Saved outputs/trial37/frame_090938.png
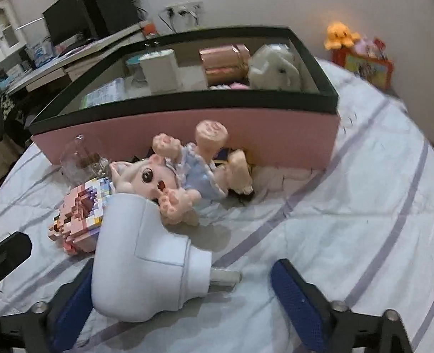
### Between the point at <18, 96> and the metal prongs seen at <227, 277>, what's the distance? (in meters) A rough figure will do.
2.04 m

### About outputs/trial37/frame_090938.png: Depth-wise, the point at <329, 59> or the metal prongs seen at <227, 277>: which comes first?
the metal prongs seen at <227, 277>

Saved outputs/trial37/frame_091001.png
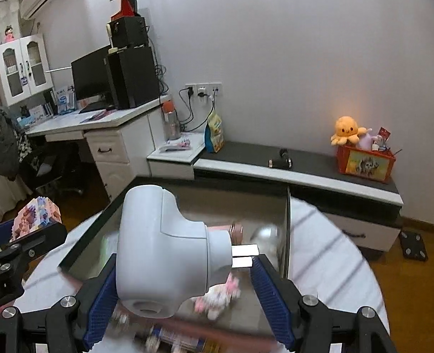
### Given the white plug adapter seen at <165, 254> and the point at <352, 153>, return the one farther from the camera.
the point at <352, 153>

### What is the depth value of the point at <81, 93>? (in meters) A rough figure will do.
1.46 m

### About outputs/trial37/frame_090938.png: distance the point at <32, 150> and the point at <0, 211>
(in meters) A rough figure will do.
0.11 m

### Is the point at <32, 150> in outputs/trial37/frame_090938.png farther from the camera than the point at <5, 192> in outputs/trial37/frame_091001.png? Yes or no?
no

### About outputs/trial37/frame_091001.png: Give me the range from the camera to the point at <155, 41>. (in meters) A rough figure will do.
1.25 m

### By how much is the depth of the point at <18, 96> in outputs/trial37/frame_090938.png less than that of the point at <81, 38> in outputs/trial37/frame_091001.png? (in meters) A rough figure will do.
0.22 m

